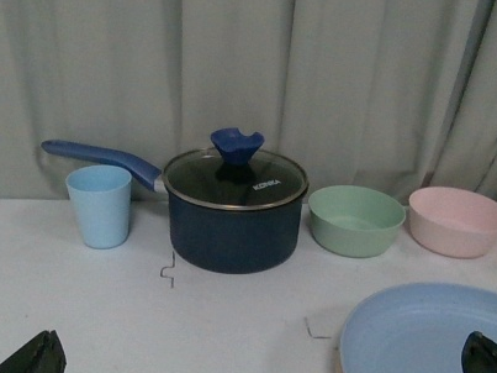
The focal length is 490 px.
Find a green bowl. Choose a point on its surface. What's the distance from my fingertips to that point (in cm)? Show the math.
Where the fingertips would meet: pixel (250, 335), depth ≈ 10.2 cm
Green bowl: pixel (375, 213), depth ≈ 65.0 cm
Ahead = object depth - fingertip depth = 65.0 - 10.2 = 54.8 cm
Right of the fingertips ≈ 21.4 cm
Down from the fingertips ≈ -4.6 cm
Straight-line distance = sqrt(ahead^2 + right^2 + down^2) = sqrt(54.8^2 + 21.4^2 + (-4.6)^2) = 59.0 cm
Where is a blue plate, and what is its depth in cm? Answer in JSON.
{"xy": [402, 339], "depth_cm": 45.2}
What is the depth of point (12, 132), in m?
0.625
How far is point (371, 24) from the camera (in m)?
0.546
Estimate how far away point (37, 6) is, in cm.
54.7
